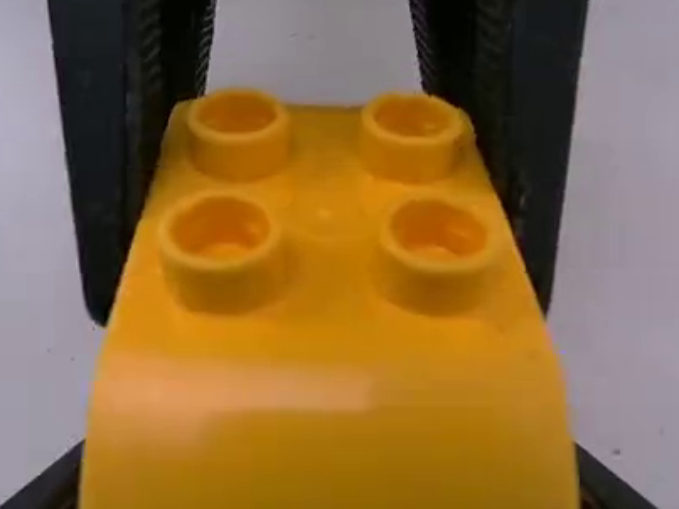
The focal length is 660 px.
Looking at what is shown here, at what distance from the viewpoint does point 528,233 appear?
0.215 feet

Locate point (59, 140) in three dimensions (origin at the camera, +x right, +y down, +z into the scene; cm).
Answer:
(-7.0, -2.8, 16.2)

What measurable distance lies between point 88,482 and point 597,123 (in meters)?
0.16

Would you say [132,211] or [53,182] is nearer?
[132,211]

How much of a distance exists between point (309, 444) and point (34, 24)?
7.80 inches

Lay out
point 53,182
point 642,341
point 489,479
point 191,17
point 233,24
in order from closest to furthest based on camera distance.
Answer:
point 489,479 → point 191,17 → point 642,341 → point 53,182 → point 233,24

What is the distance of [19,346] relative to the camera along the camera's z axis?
122 mm

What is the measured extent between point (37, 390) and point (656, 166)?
14.5cm

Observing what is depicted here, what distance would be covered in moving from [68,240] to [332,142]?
9.1 cm

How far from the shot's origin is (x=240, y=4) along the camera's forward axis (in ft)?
0.69

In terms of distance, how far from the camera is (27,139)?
0.16m

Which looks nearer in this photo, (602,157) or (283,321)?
(283,321)

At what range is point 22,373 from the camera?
0.387ft

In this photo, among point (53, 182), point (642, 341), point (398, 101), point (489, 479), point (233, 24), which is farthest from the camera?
point (233, 24)

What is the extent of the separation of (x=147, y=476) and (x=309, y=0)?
19.4 cm

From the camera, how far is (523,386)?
4.9cm

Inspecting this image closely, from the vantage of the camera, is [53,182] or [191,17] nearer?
[191,17]

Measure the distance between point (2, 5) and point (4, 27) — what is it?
0.02 m

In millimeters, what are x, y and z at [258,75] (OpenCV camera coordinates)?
(-23, -50, 183)

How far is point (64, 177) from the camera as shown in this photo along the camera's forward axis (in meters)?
0.15

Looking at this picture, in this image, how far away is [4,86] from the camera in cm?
17.7

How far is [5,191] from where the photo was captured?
0.15 m

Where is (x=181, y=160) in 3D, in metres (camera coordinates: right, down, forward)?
(-0.016, -0.010, 0.067)
